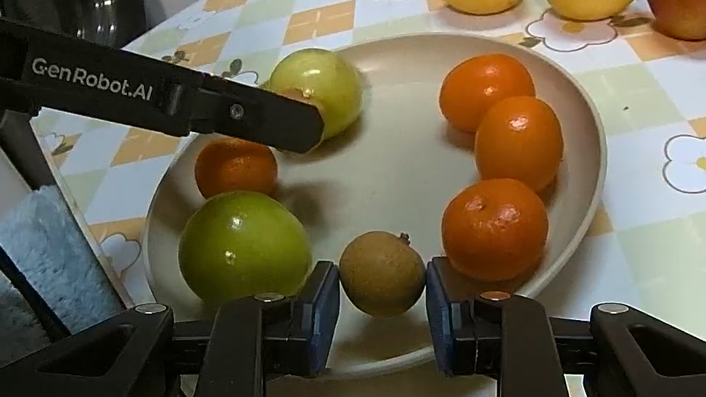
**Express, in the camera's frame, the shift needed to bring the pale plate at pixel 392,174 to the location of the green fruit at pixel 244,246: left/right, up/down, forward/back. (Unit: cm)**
left by 5.1, then down by 2.1, then back by 6.7

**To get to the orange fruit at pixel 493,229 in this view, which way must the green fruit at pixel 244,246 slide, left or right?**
right

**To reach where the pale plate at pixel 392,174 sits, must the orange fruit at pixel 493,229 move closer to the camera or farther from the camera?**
farther

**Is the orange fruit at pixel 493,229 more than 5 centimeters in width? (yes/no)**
no

